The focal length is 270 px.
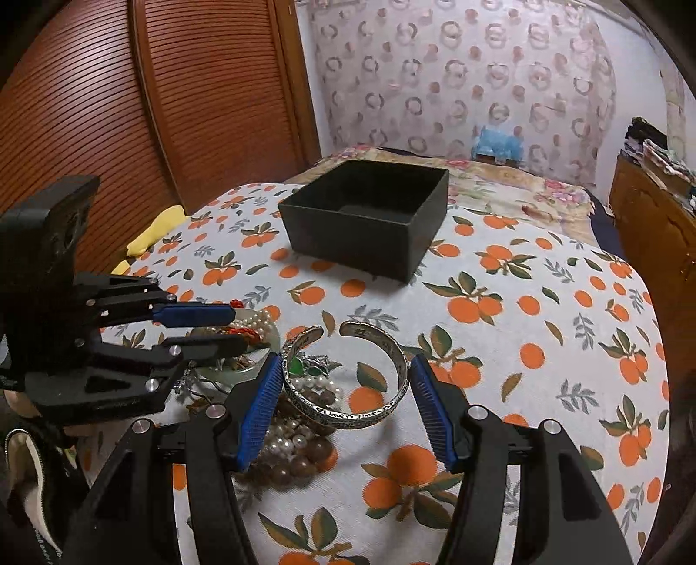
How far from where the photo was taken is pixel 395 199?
11.79 inches

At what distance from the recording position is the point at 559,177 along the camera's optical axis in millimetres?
1343

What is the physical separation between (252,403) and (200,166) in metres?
1.04

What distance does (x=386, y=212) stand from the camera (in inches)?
12.07

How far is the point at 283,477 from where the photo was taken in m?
0.11

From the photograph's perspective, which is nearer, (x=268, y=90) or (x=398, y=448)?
(x=398, y=448)

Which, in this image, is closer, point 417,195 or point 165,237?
point 417,195

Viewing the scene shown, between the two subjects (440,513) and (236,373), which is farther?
(236,373)

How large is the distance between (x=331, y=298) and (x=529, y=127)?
2.04 m

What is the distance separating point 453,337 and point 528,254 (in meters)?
0.14

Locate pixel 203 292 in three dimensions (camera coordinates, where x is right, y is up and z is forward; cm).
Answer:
(-15.0, 0.1, 25.4)

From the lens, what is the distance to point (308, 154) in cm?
134.7

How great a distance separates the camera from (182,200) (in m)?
0.80

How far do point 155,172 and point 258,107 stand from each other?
0.56 m

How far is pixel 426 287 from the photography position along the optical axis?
0.699ft

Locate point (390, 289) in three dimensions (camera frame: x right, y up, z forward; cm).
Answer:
(3.6, 0.3, 21.8)

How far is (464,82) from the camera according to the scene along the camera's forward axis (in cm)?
130.6
